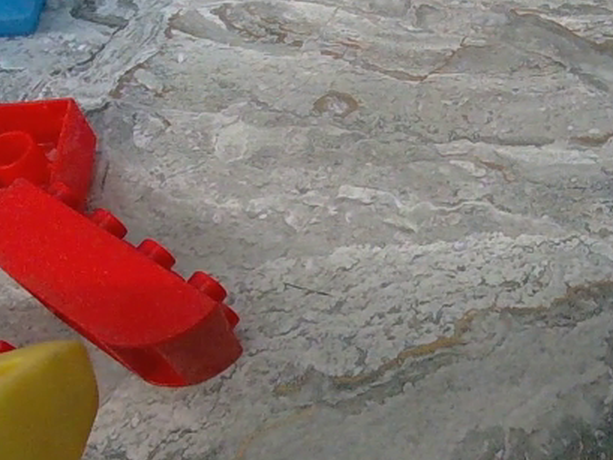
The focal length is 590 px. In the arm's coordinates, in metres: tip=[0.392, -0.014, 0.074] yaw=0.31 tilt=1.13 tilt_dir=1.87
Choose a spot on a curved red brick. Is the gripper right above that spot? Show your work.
Curved red brick: pixel (113, 295)
Going straight down, the gripper lands at: (380, 449)
Offset right in the image ≈ -0.058 m
Offset up in the image ≈ 0.024 m
Image right, in the arm's axes = (cos(yaw), sin(yaw)) = (cos(0.31), sin(0.31)) = (0.952, 0.305)
Image up, in the arm's axes = (-sin(yaw), cos(yaw)) = (-0.305, 0.952)
Move = offset right × image right + offset up × image up = -0.058 × (0.952, 0.305) + 0.024 × (-0.305, 0.952) = (-0.063, 0.005) m
Goal = tip + move = (0.392, -0.014) + (-0.063, 0.005) = (0.329, -0.009) m
Length of the move = √((-0.063)² + 0.005²) = 0.063 m
Lined up (within 0.02 m)? 0.063 ≥ 0.02, so no
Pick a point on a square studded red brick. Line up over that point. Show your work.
Square studded red brick: pixel (15, 161)
Going straight down, the gripper lands at: (380, 449)
Offset right in the image ≈ -0.102 m
Offset up in the image ≈ 0.071 m
Image right, in the arm's axes = (cos(yaw), sin(yaw)) = (cos(0.31), sin(0.31)) = (0.952, 0.305)
Image up, in the arm's axes = (-sin(yaw), cos(yaw)) = (-0.305, 0.952)
Move = offset right × image right + offset up × image up = -0.102 × (0.952, 0.305) + 0.071 × (-0.305, 0.952) = (-0.119, 0.036) m
Goal = tip + move = (0.392, -0.014) + (-0.119, 0.036) = (0.273, 0.022) m
Length of the move = √((-0.119)² + 0.036²) = 0.124 m
Lined up before the move (within 0.02 m)? 0.124 ≥ 0.02, so no
